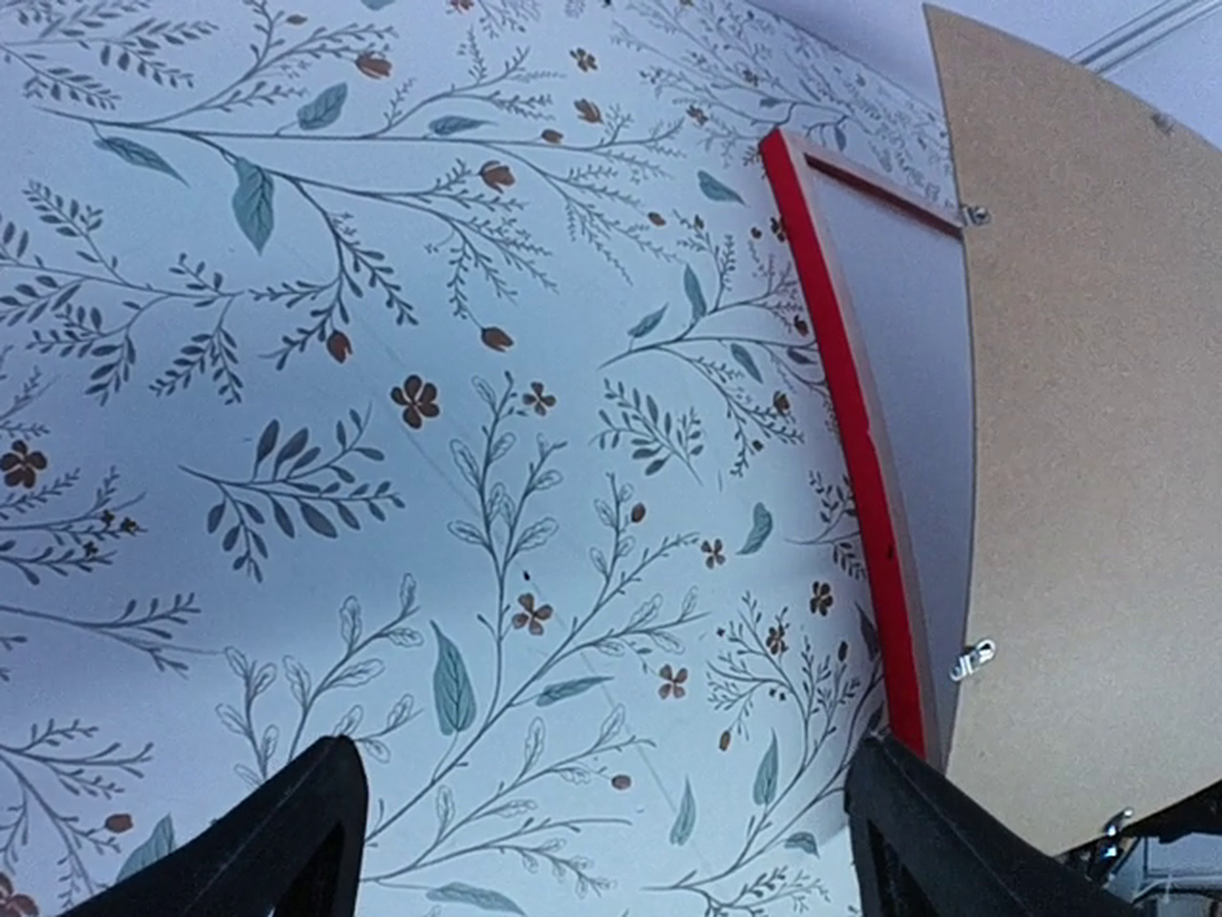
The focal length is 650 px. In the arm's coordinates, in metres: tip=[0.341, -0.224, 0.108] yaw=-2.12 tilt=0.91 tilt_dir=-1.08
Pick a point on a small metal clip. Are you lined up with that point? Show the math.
Small metal clip: at (986, 648)
Going straight down, the gripper lands at: (416, 714)
Error right in the picture ~ 0.190 m
Error up in the picture ~ 0.012 m
Picture right, in the arm's axes = (cos(yaw), sin(yaw)) = (cos(-2.12), sin(-2.12)) = (-0.522, -0.853)
Picture up, in the arm's axes = (-sin(yaw), cos(yaw)) = (0.853, -0.522)
Move = error right * picture right + error up * picture up = 0.190 * (-0.522, -0.853) + 0.012 * (0.853, -0.522) = (-0.089, -0.168) m
Target = tip + move = (0.341, -0.224) + (-0.089, -0.168) = (0.252, -0.392) m
Distance to move = sqrt((-0.089)**2 + (-0.168)**2) = 0.190 m
Lined up (within 0.02 m)? 0.190 >= 0.02, so no
